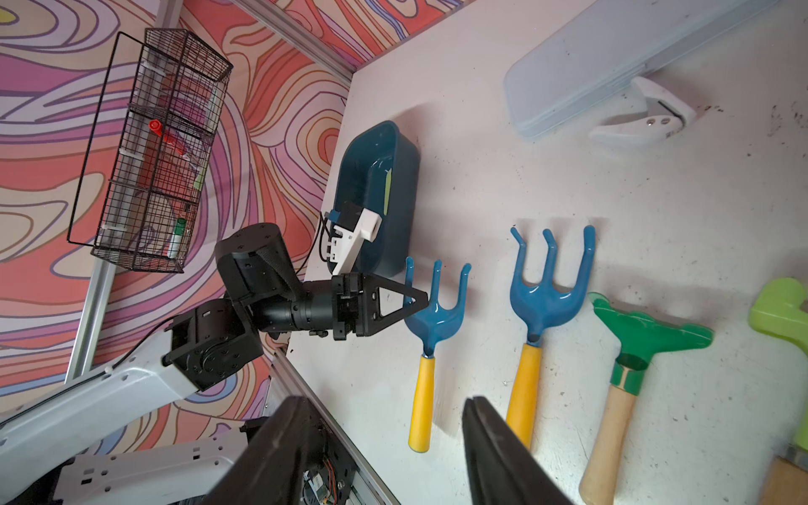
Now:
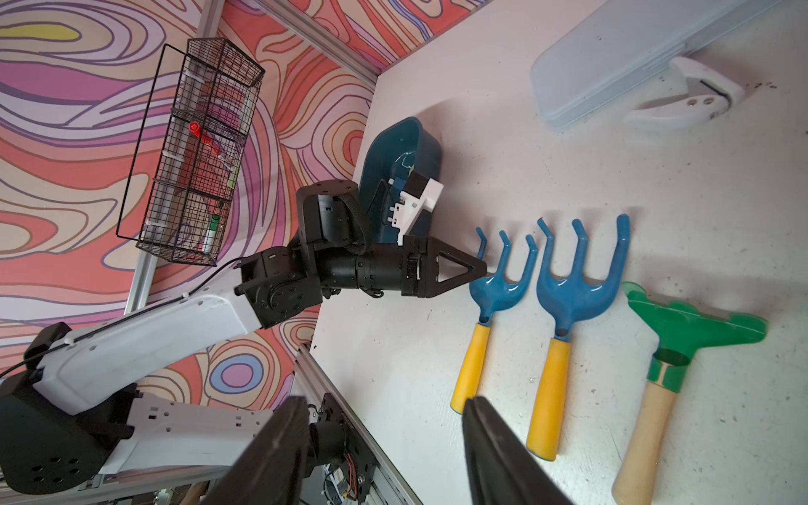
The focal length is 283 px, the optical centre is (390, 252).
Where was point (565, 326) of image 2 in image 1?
[537, 332]
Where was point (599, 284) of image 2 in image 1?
[567, 291]
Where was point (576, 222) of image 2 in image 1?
[546, 232]
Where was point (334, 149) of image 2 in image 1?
[309, 147]
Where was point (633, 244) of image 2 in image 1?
[598, 253]
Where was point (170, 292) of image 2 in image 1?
[132, 300]
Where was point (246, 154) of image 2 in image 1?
[214, 152]
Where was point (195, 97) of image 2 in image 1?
[155, 91]
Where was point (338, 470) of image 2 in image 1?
[318, 476]
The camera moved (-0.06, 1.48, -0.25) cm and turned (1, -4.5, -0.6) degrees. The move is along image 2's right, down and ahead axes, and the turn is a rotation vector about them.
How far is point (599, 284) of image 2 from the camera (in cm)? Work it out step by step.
Same point in image 1: (567, 291)
Lens distortion: small
With the camera's turn undone = (567, 291) rotated by (-1, 4.5, 0.6) degrees = (600, 300)
Disparity in y = 300 - 284 = 16 px
Pixels from centre = 300 - 252 = 48 px
Depth = (focal length * move down - pixels from centre * move ahead) / disparity = (283 * 1.48 - 48 * (-0.25)) / 16 = (418.84 - (-12)) / 16 = 430.84 / 16 = 26.9 cm
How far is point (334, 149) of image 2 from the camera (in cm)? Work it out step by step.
Same point in image 1: (309, 147)
Lens distortion: small
With the camera's turn undone = (309, 147) rotated by (-1, 4.5, 0.6) degrees = (334, 154)
Disparity in y = 154 - 149 = 5 px, too small to triangulate
Depth by eye ~ 76.6 cm
